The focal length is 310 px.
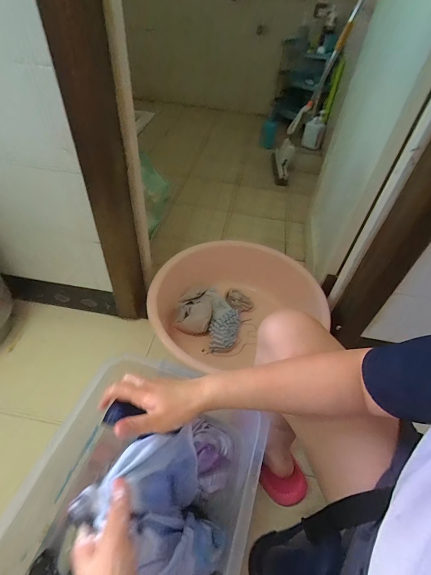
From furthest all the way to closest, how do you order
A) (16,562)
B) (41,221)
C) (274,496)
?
(41,221)
(274,496)
(16,562)

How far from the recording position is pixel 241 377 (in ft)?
1.29

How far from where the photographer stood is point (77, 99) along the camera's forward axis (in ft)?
1.89

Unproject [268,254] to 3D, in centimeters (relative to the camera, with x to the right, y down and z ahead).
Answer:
(18.9, -11.8, 110.2)

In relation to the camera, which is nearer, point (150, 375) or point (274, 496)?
point (150, 375)

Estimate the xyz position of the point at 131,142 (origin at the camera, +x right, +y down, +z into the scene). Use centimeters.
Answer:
(-20.6, -35.5, 75.3)

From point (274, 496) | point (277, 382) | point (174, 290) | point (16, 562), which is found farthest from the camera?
point (174, 290)

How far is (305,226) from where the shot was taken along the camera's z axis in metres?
1.35

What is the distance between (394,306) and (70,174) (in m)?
0.85

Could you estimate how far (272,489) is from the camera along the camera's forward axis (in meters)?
0.69

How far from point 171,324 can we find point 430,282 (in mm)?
723

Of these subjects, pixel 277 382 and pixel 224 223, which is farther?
pixel 224 223

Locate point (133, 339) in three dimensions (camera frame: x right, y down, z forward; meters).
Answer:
(-0.277, 0.174, 1.040)

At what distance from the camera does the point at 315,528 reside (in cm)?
55.0

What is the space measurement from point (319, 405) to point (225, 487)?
1.151ft

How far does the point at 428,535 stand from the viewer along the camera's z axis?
25.3 centimetres

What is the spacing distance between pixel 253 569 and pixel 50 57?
105.3cm

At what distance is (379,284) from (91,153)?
31.64 inches

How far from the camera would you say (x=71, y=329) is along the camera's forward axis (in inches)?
41.40

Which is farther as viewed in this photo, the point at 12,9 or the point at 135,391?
the point at 12,9

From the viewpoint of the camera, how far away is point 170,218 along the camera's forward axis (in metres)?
1.43

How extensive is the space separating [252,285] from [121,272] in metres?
0.48

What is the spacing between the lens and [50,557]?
0.53 meters
